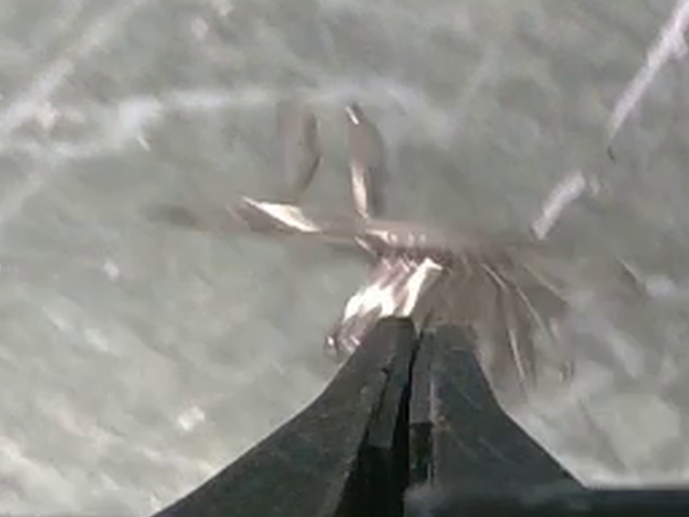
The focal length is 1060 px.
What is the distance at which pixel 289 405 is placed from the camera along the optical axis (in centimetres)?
28.0

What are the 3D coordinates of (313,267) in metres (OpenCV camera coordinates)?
(-0.008, 0.002, 0.279)

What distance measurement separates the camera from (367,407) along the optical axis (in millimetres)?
107

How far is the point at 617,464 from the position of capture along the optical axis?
249mm

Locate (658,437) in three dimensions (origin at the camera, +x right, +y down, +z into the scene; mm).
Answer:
(74, 42, 246)

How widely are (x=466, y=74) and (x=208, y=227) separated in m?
0.081

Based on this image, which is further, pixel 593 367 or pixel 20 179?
pixel 20 179

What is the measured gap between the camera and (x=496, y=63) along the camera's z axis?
0.264 metres

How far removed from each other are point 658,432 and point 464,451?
16.6 centimetres

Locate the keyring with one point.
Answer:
(421, 254)

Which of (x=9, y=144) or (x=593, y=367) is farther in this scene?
(x=9, y=144)

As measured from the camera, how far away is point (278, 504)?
8.5cm

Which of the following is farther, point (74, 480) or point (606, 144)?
point (74, 480)

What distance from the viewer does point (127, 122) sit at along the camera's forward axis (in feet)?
0.986

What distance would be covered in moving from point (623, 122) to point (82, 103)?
5.97 inches

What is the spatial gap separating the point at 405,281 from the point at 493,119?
0.153ft

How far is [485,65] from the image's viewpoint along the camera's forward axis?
265 mm

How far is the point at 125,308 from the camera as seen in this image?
29.8 centimetres
